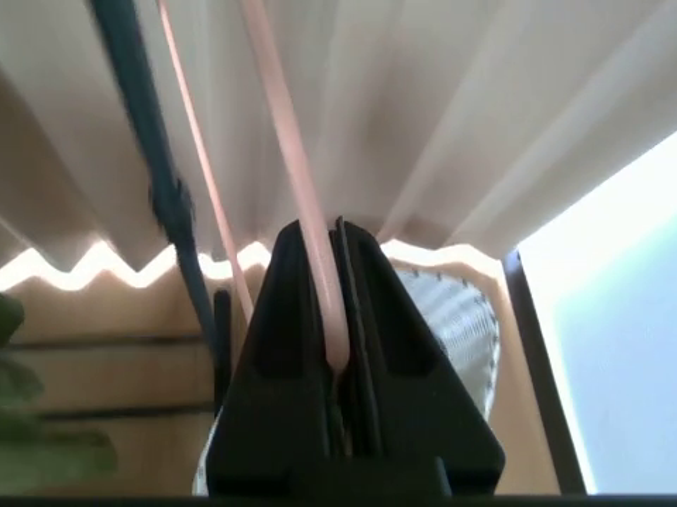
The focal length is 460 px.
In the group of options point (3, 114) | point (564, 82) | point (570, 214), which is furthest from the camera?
point (570, 214)

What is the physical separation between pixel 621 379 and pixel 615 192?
1.231ft

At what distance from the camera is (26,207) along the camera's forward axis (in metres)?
0.741

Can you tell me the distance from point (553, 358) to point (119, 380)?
39.73 inches

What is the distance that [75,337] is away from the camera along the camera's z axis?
0.963 metres

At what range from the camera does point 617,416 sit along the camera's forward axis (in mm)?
982

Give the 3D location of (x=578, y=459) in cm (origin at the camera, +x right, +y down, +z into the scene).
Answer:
(53.1, 46.1, 107.9)

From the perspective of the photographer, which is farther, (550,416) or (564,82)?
(550,416)

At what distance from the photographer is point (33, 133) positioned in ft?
1.992

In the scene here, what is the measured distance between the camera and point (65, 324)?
0.965 m

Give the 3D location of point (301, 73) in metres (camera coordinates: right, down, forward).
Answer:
(-0.060, -0.280, 0.709)

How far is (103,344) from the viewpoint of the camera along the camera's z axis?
38.35 inches

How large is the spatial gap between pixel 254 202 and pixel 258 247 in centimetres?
16.3

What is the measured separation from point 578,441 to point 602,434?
0.077m

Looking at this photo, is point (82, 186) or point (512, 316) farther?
point (512, 316)

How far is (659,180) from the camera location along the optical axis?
34.76 inches

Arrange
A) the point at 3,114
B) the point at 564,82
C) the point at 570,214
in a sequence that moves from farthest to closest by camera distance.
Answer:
the point at 570,214, the point at 564,82, the point at 3,114

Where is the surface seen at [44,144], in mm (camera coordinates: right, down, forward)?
(-440, -164, 637)

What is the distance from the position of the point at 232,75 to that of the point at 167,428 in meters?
0.743

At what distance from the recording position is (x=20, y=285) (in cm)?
96.4

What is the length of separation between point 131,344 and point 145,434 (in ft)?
0.648

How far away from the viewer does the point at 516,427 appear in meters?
1.156
